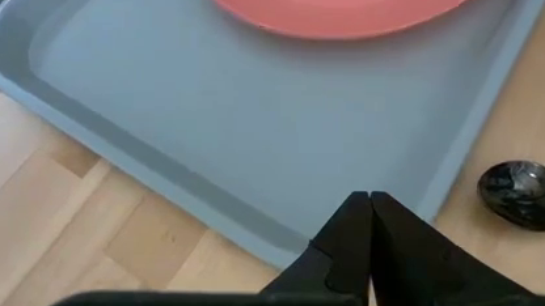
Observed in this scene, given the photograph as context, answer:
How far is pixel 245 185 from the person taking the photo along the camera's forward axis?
0.869 ft

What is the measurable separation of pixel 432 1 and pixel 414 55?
0.132 feet

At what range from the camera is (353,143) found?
26.2 cm

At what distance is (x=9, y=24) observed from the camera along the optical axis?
35.9 centimetres

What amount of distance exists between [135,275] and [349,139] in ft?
0.488

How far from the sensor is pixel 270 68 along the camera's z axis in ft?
0.990

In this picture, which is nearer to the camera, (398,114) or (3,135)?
(398,114)

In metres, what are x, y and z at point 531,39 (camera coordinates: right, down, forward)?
(0.178, -0.078, 0.269)

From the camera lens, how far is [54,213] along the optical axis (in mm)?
285

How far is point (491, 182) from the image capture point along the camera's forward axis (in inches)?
8.40

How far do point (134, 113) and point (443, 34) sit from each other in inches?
8.80

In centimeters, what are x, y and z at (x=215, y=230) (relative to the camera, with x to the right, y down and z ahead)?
(-3.0, 4.2, 23.3)

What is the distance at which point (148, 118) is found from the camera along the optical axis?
30.4cm

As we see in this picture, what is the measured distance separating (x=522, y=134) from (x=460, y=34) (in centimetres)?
8.4

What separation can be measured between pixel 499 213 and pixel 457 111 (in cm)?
7.4

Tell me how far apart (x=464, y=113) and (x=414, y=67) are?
0.047 metres

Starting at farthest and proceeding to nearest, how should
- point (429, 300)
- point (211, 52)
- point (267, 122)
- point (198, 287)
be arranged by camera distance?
point (211, 52) → point (267, 122) → point (198, 287) → point (429, 300)

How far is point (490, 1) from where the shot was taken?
0.288 meters

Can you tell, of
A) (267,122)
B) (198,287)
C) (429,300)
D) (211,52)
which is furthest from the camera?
(211,52)

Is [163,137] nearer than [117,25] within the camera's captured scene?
Yes

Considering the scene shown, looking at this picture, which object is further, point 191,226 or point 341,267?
point 191,226

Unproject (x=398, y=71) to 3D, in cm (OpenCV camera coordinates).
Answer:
(8.6, -5.6, 27.8)

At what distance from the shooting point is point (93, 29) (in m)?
0.358
